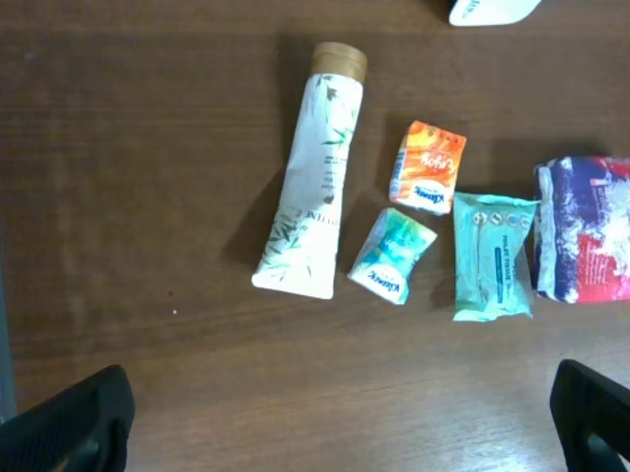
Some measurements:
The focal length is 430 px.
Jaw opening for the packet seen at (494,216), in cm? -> 6.2 cm or so.
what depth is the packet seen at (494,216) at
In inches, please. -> That's 15.2 in.
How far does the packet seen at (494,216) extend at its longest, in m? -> It comes to about 0.113 m.
